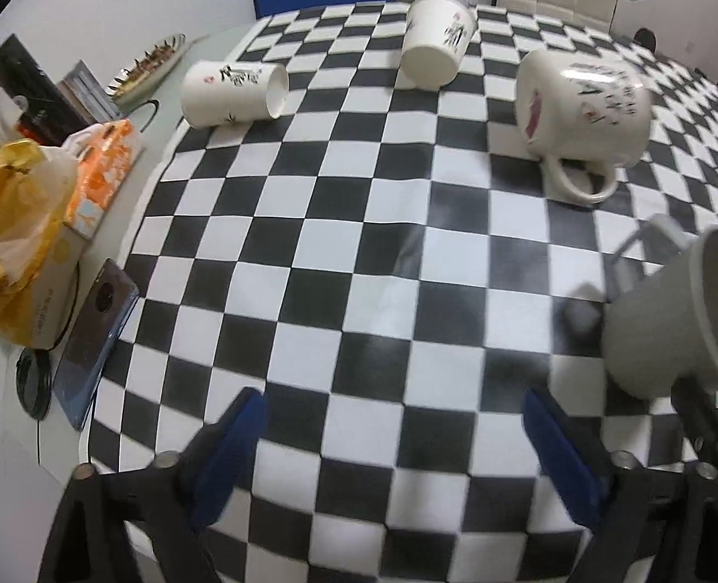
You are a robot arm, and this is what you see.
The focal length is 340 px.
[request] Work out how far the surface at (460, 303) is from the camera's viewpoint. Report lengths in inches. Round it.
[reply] 8 inches, roughly.
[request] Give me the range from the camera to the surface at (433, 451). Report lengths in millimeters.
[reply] That's 182 millimeters.
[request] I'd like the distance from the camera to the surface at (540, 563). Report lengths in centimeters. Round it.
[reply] It's 14 centimeters away.
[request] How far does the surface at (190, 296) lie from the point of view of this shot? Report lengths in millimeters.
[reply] Maybe 244 millimeters.
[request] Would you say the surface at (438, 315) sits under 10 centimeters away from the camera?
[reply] no
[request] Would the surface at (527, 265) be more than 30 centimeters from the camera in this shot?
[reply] no
